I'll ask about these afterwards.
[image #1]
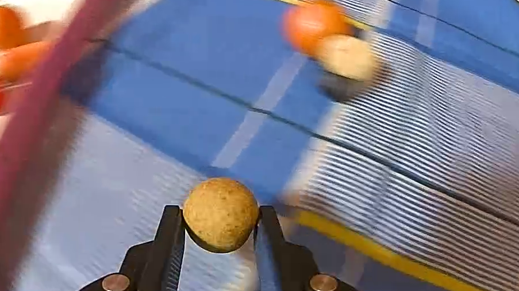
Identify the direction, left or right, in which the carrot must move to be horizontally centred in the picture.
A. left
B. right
B
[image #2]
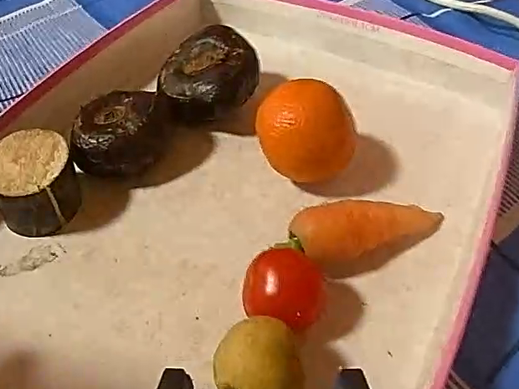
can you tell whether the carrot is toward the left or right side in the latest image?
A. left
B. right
B
